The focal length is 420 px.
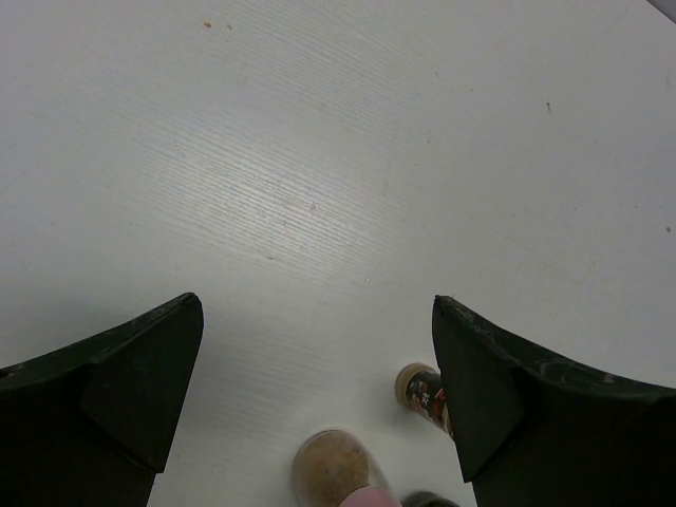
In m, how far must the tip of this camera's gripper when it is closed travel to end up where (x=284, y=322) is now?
0.173

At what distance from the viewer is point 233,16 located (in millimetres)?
303

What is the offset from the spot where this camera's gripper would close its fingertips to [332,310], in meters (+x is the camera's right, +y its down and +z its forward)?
(0.007, 0.025, 0.179)

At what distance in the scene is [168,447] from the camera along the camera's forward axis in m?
0.122

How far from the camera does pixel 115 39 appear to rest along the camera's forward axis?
0.279 meters

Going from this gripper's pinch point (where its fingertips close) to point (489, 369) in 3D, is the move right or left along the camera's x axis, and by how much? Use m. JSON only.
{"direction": "right", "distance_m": 0.042}

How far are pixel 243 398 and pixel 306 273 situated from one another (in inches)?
4.13

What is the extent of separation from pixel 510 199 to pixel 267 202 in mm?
226

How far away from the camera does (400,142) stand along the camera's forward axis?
1.138ft

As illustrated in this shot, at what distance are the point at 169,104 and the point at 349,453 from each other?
29.1 cm

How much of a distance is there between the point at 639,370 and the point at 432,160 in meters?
0.328

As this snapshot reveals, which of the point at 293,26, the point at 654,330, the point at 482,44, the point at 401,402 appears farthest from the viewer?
the point at 654,330

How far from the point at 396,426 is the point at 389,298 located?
108mm

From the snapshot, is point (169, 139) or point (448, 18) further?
point (448, 18)

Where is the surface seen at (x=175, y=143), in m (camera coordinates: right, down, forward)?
(-0.109, -0.081, 0.291)

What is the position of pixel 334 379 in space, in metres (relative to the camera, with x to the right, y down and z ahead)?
(0.003, 0.097, 0.330)

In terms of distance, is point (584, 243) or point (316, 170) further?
point (584, 243)

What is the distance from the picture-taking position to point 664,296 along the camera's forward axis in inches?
17.73

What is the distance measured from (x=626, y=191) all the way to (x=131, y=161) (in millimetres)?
472

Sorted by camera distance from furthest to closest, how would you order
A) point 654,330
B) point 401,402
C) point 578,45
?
1. point 654,330
2. point 578,45
3. point 401,402

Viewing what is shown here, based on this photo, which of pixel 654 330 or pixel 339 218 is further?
pixel 654 330

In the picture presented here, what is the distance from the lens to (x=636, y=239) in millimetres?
436

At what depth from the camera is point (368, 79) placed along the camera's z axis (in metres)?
0.337

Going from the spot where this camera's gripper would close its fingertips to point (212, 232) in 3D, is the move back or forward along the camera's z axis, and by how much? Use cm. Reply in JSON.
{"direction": "forward", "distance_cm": 15.1}

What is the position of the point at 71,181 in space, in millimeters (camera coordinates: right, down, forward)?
(-171, -50, 271)

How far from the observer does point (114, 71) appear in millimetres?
279

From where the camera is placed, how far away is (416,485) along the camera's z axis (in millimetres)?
354
